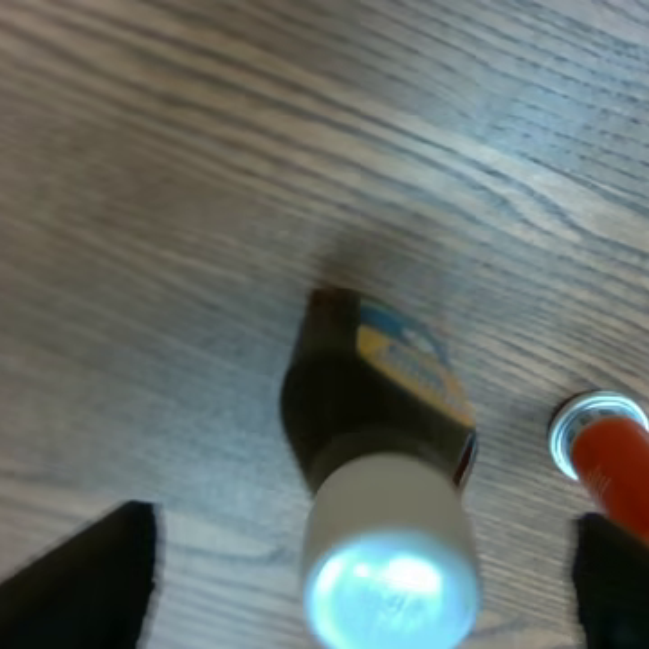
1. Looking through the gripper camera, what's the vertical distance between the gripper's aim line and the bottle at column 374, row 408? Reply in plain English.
Roughly 0.004 meters up.
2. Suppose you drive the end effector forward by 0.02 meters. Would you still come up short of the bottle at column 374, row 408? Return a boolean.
True
